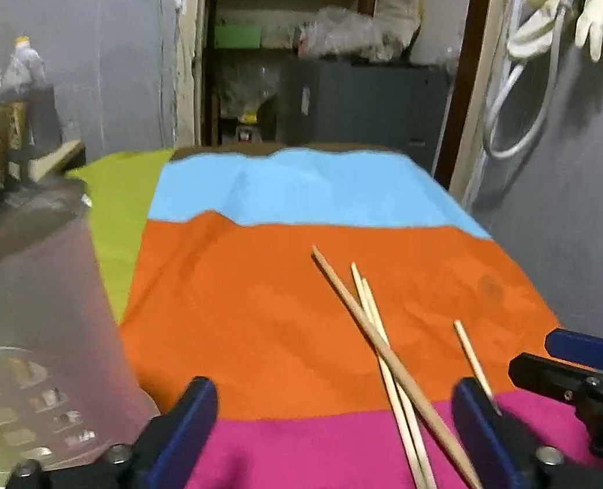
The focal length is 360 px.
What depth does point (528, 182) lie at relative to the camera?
2.600 feet

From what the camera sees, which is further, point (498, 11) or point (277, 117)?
point (277, 117)

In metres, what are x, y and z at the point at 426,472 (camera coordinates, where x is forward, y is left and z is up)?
(0.142, -0.061, -0.112)

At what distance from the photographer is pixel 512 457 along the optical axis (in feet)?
0.187

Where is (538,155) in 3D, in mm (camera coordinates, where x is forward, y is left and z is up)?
(745, -595, 248)

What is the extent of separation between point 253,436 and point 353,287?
13.9 centimetres

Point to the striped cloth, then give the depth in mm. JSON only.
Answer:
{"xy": [271, 330], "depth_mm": 224}

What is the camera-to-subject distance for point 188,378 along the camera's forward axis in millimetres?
189

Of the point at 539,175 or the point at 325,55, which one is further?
the point at 325,55

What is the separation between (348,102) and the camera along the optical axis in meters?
1.078

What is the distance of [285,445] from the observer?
15.9 cm

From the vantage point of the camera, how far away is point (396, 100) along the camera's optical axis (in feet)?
3.646

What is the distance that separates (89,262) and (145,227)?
0.698ft

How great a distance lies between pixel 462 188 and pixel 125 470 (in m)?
1.000

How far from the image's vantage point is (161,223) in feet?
1.006

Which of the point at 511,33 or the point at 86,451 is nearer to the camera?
the point at 86,451

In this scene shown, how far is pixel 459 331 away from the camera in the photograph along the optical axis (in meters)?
0.230

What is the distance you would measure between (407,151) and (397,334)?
44.37 inches
